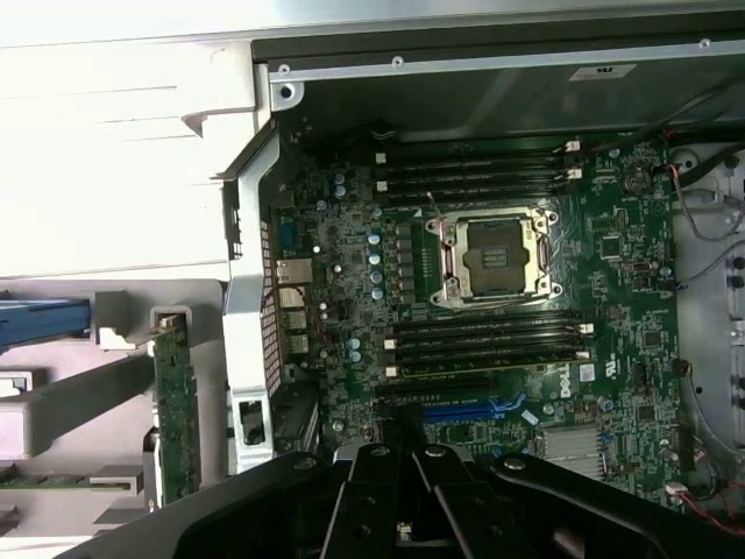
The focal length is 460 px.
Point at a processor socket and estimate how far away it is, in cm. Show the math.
Location: (495, 255)
Opposite edges: (440, 262), (548, 254)
Span in pixels = √((548 − 440)² + (262 − 254)²) = 108 px
Physical span ≈ 8.3 cm
Depth = focal length × physical span / span in pixels = 460 × 8.3 / 108 = 35.4 cm
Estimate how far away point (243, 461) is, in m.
0.203
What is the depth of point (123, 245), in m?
0.368
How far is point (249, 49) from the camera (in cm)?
19.6
